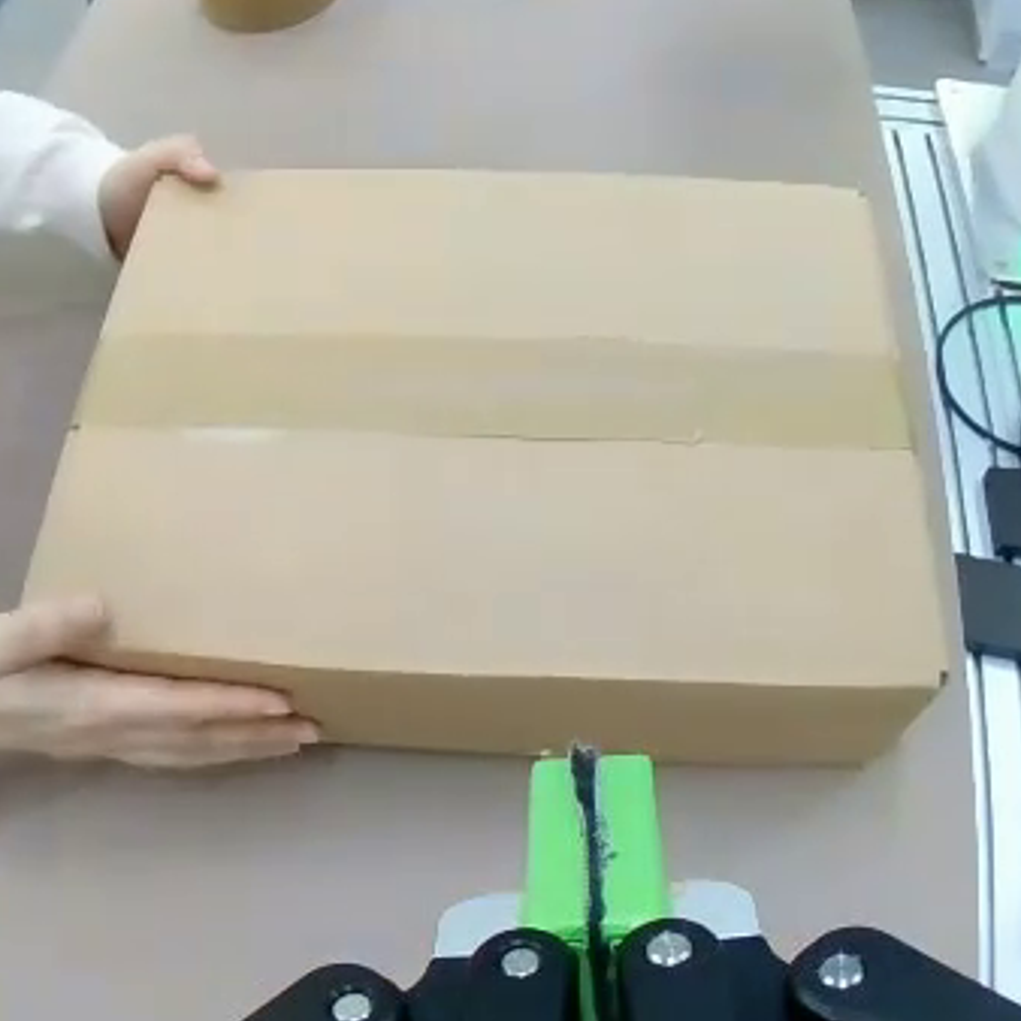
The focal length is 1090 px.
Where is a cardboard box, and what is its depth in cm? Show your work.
Location: (481, 463)
Endpoints: (67, 445), (927, 479)
Size in pixels = sqrt((927 - 67)^2 + (479 - 445)^2) = 861 px
Physical size ≈ 36.1 cm
Distance = focal length * physical size / size in pixels = 1090 * 36.1 / 861 = 45.7 cm
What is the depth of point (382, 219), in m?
0.492
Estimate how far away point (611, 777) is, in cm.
14.6
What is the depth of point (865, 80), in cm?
67.8
